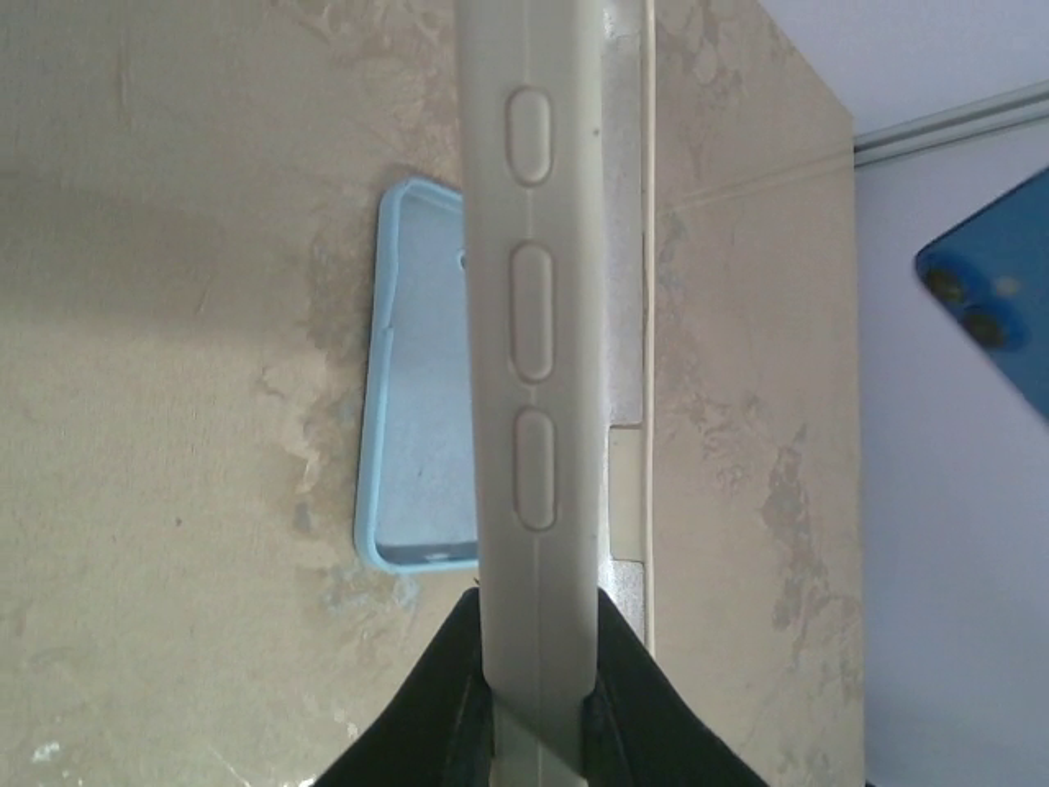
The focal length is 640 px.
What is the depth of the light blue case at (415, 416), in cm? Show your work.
Actual span: about 15.1 cm
Endpoints: (415, 177), (415, 571)
Apparent span = 571 - 177 = 394 px
Depth = focal length * actual span / apparent span = 640 * 15.1 / 394 = 24.5 cm
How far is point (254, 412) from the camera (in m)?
0.209
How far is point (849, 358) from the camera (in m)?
0.652
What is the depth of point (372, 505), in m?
0.228
